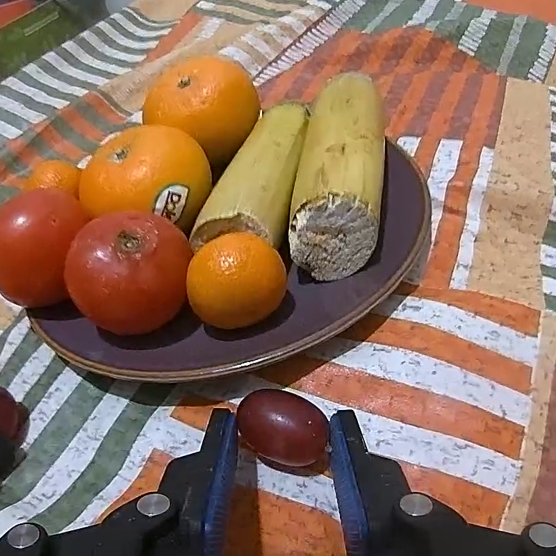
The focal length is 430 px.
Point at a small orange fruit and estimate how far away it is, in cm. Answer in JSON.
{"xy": [235, 278], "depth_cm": 13.7}
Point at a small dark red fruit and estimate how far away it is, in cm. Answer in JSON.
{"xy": [285, 429], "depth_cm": 11.3}
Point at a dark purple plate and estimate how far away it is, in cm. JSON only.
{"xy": [185, 350], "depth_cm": 14.6}
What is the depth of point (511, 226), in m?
0.179
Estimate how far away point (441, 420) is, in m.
0.128
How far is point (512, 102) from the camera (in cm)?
23.2
